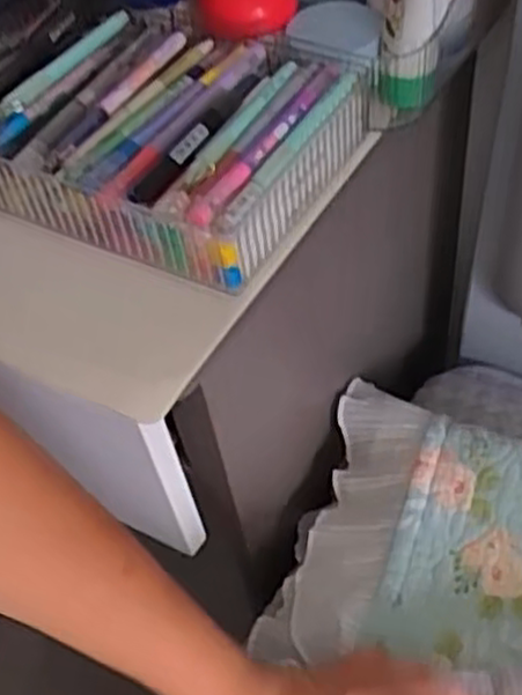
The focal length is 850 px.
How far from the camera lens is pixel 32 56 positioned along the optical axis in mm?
598

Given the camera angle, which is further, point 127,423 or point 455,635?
point 455,635

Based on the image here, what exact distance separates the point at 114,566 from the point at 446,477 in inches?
12.52

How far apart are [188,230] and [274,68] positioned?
0.147 m

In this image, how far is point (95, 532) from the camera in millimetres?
393

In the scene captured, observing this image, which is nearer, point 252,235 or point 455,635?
point 252,235

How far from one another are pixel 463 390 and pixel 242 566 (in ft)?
0.914

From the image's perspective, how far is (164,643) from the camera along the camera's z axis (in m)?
0.406

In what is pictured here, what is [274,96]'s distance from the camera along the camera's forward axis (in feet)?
1.714

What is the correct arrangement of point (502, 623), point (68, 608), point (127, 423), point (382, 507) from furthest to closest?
point (382, 507) > point (502, 623) > point (127, 423) > point (68, 608)

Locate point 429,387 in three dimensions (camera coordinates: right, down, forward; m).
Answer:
(0.162, 0.040, 0.806)

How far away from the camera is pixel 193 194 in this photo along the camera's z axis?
47.2 centimetres

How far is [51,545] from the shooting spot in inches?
14.96

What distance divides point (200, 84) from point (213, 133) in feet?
0.203

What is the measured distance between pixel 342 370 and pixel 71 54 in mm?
302

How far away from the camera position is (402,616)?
574 mm

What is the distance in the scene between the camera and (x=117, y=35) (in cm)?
59.8

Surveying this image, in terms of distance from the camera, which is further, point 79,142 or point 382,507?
point 382,507

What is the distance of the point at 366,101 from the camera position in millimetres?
555

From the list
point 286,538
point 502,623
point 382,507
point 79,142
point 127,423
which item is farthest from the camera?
point 286,538

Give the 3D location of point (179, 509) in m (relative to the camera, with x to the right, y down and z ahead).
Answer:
(-0.051, 0.102, 0.528)

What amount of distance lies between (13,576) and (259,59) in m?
0.351

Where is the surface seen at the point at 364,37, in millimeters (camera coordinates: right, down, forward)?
(65, -189, 561)
